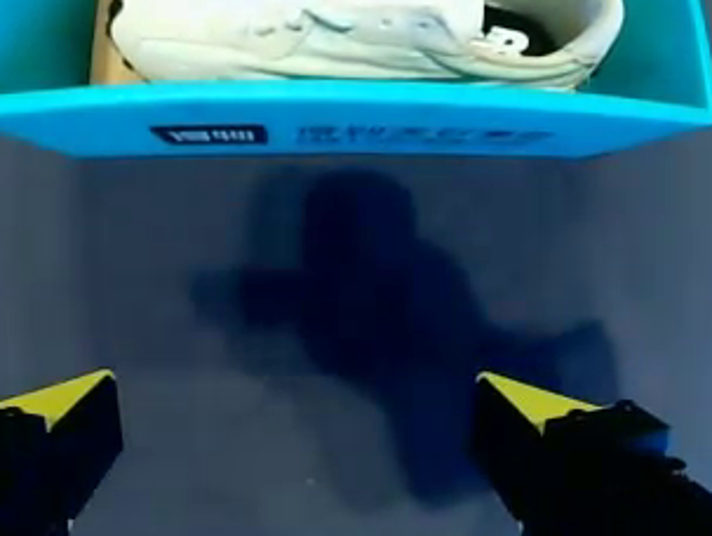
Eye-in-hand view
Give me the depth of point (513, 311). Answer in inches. 13.5
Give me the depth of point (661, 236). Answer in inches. 14.2
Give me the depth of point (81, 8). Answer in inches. 9.8
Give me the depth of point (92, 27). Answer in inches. 10.8
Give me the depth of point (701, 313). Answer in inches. 14.8
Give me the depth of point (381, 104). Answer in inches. 7.2
